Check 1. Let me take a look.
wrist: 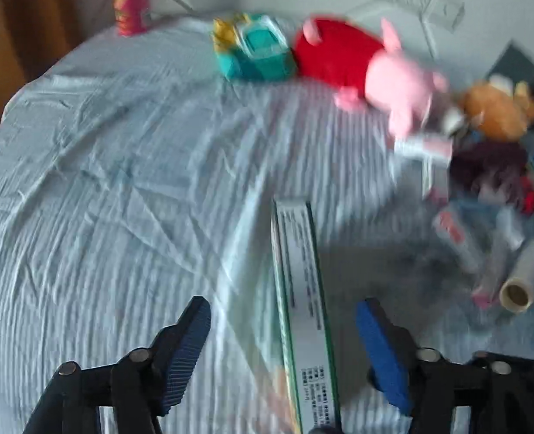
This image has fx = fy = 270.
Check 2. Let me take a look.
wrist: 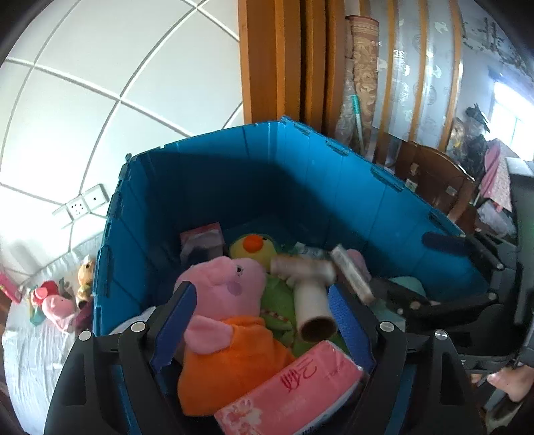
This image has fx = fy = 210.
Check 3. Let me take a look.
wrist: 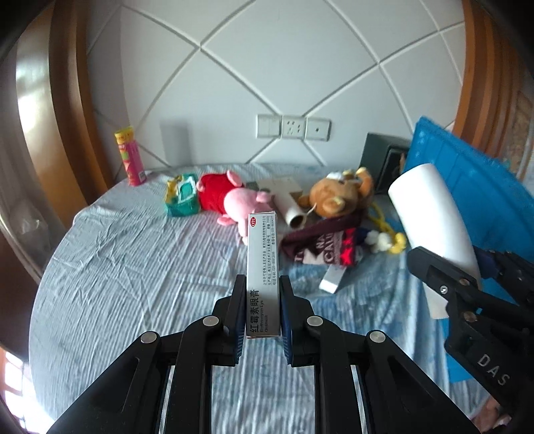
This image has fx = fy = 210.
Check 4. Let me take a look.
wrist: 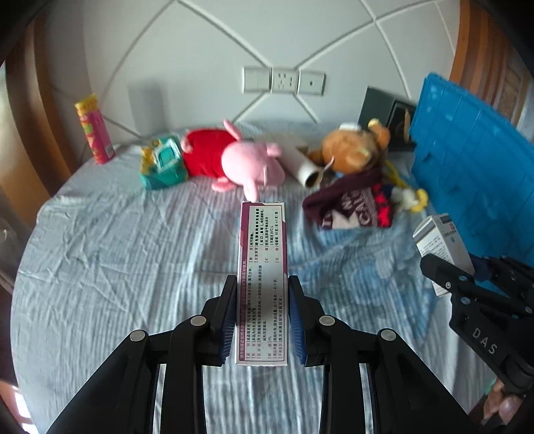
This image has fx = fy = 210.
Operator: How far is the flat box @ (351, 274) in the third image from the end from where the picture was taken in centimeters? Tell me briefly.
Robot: Estimated at 24.6 cm.
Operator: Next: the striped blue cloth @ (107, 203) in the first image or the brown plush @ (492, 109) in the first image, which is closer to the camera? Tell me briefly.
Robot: Looks like the striped blue cloth.
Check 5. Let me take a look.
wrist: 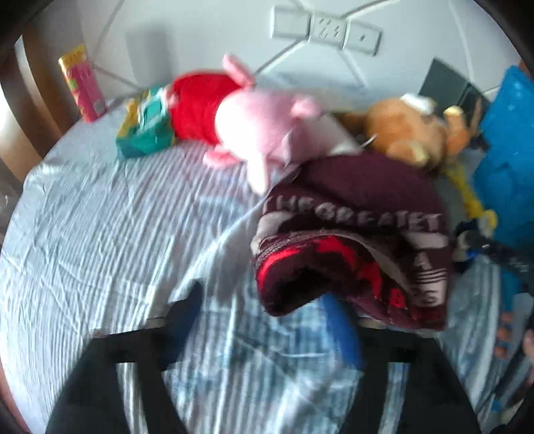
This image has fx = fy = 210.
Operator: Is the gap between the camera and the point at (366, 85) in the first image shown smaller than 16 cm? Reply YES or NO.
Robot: NO
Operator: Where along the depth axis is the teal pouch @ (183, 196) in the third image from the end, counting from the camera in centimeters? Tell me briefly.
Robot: About 52.1 cm from the camera.
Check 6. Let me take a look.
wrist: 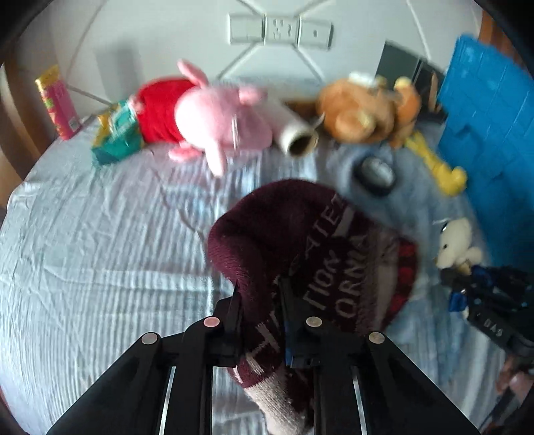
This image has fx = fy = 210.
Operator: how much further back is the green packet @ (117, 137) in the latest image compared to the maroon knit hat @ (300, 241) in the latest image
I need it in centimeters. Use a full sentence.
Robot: The green packet @ (117, 137) in the latest image sits 7.5 cm further back.
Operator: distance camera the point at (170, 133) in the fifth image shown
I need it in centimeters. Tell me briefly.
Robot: Roughly 23.5 cm.
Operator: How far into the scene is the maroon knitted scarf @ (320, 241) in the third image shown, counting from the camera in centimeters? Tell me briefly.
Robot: Maybe 42.0 cm.
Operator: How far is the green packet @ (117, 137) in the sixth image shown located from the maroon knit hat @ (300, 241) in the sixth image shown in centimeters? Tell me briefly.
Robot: Roughly 28.5 cm.
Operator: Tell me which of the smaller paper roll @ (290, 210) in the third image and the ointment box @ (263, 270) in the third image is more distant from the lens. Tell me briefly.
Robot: The smaller paper roll, I'd say.
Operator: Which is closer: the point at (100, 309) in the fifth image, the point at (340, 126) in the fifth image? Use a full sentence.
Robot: Pretty sure it's the point at (100, 309) in the fifth image.
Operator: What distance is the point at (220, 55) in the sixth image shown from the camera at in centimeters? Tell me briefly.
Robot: Depth: 36.3 cm.
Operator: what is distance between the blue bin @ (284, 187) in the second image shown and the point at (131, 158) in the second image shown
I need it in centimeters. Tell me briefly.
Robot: roughly 39.7 cm
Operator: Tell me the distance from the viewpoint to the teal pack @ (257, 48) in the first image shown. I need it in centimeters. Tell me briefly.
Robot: I'd say 31.0 cm.
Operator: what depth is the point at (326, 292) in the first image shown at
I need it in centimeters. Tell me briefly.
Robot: About 20.3 cm.
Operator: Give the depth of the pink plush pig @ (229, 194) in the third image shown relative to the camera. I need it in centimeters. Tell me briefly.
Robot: Maybe 42.3 cm.
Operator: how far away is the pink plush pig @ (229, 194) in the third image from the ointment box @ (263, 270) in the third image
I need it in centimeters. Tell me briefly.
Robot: About 33.8 cm, straight-line.
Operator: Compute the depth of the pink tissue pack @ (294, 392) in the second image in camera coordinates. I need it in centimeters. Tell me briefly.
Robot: Roughly 11.7 cm.
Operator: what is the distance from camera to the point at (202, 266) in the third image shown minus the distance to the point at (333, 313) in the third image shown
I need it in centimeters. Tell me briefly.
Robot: Depth difference is 6.7 cm.
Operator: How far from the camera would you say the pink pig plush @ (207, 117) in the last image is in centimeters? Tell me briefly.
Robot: Approximately 16.9 cm.
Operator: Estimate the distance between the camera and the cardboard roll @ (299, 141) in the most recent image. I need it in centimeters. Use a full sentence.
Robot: The camera is 24.3 cm from the cardboard roll @ (299, 141) in the most recent image.
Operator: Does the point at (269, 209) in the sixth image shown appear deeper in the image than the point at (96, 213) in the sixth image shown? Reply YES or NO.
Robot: NO
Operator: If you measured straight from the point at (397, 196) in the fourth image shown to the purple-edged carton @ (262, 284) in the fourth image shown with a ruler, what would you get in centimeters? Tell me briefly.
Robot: I get 36.5 cm.
